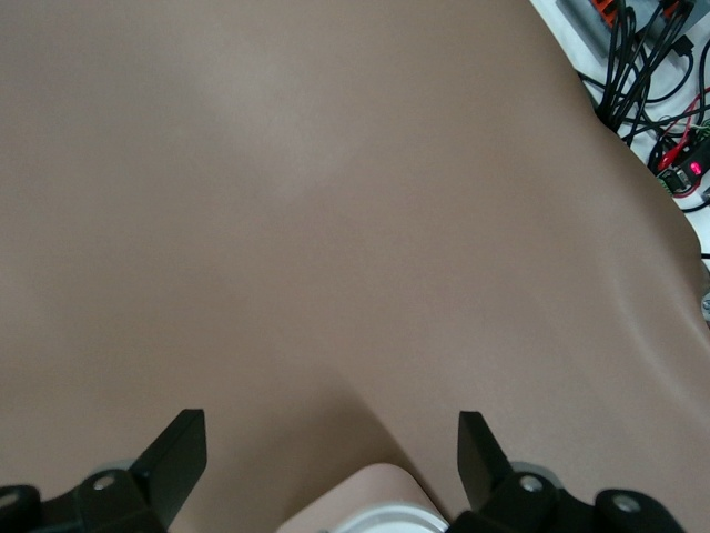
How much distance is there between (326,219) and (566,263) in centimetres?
28.9

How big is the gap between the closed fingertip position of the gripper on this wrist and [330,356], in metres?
0.345

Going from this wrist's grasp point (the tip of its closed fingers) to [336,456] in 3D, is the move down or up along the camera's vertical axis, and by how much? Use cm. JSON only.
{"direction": "down", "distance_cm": 15.9}

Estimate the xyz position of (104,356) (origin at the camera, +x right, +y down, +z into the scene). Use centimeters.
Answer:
(-29.8, 10.1, 50.1)

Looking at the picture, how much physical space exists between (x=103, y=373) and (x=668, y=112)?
0.735m

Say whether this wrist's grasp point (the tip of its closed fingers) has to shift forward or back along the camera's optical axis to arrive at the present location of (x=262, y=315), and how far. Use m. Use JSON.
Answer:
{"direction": "forward", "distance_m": 0.340}

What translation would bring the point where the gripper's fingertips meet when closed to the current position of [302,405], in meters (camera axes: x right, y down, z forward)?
(-0.056, 0.097, 0.343)

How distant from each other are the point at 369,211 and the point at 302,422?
0.261 meters

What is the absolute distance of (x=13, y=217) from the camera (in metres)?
0.494

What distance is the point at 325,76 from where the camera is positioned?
19.59 inches

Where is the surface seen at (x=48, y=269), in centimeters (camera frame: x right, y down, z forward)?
(-36.2, -0.2, 49.7)

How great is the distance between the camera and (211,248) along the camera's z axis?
1.642 feet

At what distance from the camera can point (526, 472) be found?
0.355ft

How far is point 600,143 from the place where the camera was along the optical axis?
506 mm

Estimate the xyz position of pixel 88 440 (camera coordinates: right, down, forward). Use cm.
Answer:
(-31.9, 20.0, 50.3)

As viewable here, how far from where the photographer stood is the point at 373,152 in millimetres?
501

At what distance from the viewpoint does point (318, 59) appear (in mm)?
497

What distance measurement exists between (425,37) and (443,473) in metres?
0.516

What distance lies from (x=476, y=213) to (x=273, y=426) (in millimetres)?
347

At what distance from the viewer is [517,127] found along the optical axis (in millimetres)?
504

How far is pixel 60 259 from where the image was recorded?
497 millimetres

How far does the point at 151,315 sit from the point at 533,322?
0.451m
